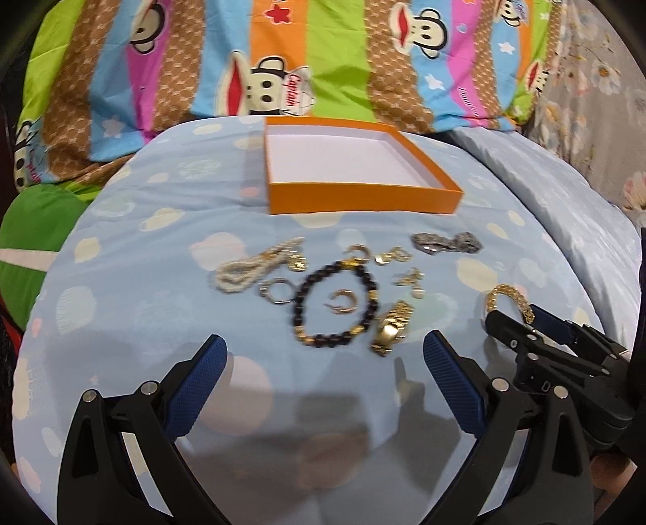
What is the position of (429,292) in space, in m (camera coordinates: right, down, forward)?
(0.083, 0.024, 0.180)

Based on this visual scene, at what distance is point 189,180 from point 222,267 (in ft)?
0.486

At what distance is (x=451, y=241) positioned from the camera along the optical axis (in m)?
0.222

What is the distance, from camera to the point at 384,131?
369 millimetres

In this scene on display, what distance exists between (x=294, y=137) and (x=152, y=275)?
28.1 centimetres

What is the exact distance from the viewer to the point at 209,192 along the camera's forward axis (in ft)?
0.752

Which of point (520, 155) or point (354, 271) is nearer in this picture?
point (354, 271)

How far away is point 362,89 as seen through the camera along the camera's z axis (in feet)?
1.573

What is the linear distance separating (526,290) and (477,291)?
0.079 m

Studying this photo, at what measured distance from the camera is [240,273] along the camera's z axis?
0.168 metres

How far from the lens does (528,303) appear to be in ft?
0.554

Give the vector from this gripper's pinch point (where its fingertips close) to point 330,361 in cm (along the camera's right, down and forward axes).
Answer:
(0.5, 2.4, 0.8)

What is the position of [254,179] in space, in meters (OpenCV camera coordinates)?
(-0.073, -0.089, 0.252)

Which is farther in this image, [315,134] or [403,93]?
[403,93]

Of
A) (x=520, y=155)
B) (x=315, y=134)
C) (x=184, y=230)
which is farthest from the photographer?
(x=520, y=155)

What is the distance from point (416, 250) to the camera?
0.209 metres

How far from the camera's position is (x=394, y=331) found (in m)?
0.143

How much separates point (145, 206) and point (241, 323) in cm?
17.4

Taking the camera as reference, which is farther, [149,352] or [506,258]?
[506,258]

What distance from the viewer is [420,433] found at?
0.366ft

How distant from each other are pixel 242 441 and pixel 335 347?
7.9 centimetres

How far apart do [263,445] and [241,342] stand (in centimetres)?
6.3

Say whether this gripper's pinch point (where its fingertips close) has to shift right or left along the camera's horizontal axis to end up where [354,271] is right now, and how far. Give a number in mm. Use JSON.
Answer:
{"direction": "right", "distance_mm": 24}

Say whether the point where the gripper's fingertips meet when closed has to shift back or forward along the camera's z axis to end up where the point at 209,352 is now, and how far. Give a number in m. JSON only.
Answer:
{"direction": "back", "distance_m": 0.036}

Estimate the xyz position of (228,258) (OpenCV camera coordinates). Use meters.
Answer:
(-0.071, -0.003, 0.178)

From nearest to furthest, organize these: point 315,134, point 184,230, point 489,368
point 489,368
point 184,230
point 315,134

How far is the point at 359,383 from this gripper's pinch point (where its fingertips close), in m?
0.042
